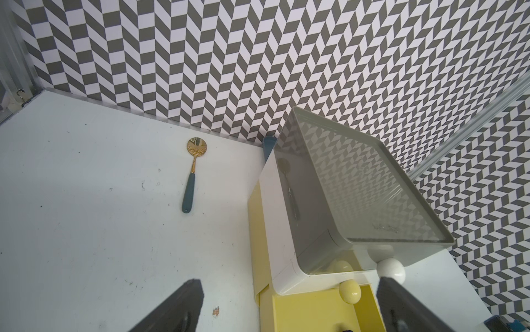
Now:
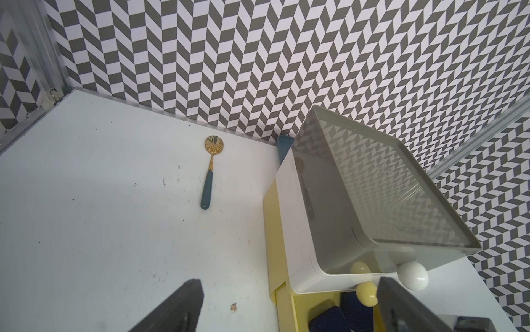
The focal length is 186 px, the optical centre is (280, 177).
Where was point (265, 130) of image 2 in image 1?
[250, 131]
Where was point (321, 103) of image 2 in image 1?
[306, 104]
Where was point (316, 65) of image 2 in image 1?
[299, 66]
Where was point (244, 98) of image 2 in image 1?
[228, 99]
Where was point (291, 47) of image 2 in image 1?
[273, 49]
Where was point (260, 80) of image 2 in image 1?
[243, 82]
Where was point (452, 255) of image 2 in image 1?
[428, 251]
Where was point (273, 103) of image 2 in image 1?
[258, 104]
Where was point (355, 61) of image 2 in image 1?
[337, 63]
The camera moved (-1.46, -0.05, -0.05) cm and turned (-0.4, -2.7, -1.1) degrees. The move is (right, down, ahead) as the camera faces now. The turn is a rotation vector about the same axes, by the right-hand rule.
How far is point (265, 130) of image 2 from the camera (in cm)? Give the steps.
Match in image 1: (250, 131)
Lens distortion: small
Without the rotation = (250, 131) rotated by (0.4, 2.7, 1.1) degrees = (260, 129)
Disparity in x = 260 − 265 = -5 px, too small to triangulate
Estimated depth ≈ 54.7 cm
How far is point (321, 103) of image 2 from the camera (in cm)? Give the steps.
Match in image 1: (306, 104)
Lens distortion: small
Without the rotation = (306, 104) rotated by (0.4, 2.7, 1.1) degrees = (317, 103)
Disparity in x = 317 − 321 = -4 px, too small to triangulate
Estimated depth ≈ 51.7 cm
